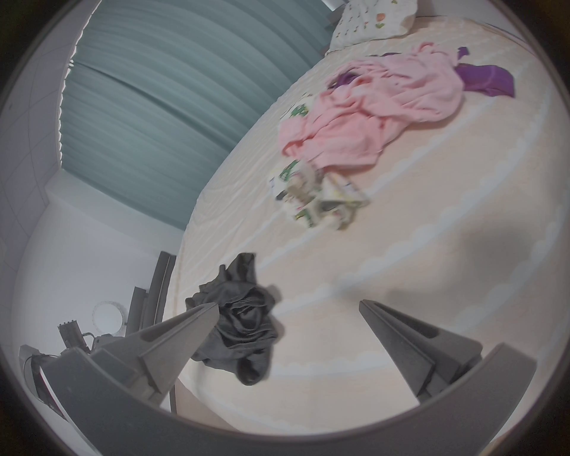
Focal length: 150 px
further back: the spot at pixel (328, 164) or the spot at pixel (211, 262): the spot at pixel (211, 262)
measured depth of the spot at pixel (185, 119): 111.4cm
viewer distance to the spot at pixel (338, 263): 15.8cm
estimated 3D distance, the spot at pixel (338, 263) to the spot at pixel (249, 324): 14.6cm
